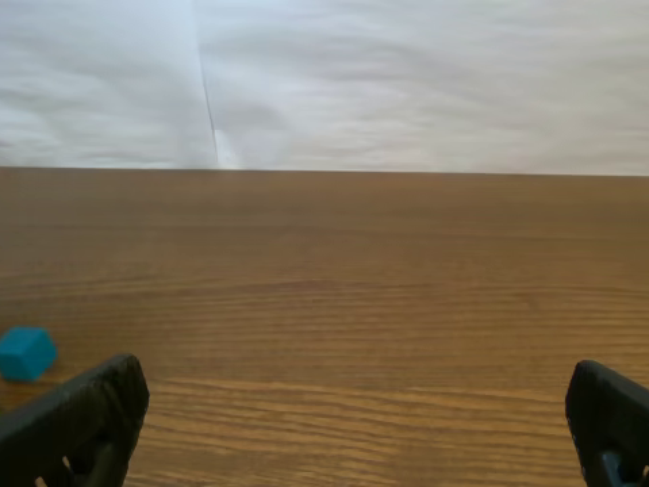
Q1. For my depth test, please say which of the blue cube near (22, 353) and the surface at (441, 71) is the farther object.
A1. the surface at (441, 71)

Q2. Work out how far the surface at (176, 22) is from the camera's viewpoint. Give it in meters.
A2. 0.562 m

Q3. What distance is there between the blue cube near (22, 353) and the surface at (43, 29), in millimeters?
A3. 464 mm

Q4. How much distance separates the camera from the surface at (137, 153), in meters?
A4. 0.667 m

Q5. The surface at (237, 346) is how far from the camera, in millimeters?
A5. 354 mm

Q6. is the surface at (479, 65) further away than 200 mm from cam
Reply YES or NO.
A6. YES

